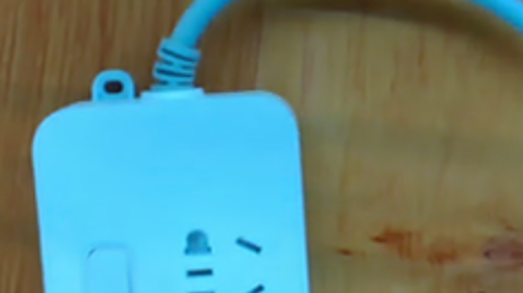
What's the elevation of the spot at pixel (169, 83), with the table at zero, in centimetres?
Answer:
around 1.7 centimetres
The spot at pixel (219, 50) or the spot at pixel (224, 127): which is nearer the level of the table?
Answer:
the spot at pixel (219, 50)
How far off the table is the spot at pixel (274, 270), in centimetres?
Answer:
around 2.8 centimetres
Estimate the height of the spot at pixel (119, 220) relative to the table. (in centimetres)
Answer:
around 2.9 centimetres
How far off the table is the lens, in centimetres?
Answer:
around 30.2 centimetres
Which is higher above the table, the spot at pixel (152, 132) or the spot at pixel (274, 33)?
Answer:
the spot at pixel (152, 132)
